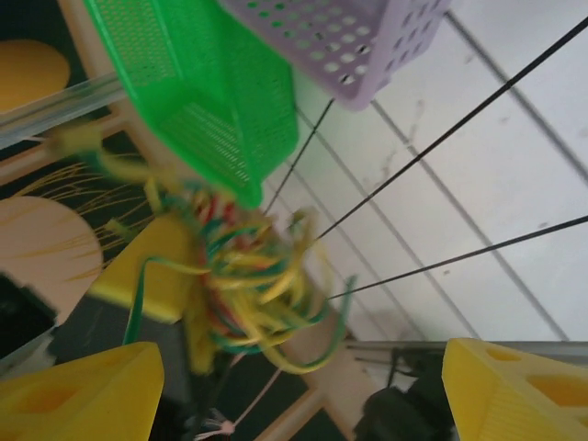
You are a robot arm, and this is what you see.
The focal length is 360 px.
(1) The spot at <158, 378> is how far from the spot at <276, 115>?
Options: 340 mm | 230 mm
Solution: 340 mm
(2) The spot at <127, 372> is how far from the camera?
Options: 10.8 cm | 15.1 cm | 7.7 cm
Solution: 7.7 cm
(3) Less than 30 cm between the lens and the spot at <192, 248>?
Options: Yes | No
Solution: Yes
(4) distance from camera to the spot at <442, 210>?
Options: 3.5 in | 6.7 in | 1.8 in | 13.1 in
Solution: 13.1 in
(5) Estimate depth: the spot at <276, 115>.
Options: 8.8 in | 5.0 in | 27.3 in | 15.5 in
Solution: 15.5 in
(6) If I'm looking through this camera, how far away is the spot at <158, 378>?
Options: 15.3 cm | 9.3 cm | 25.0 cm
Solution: 9.3 cm
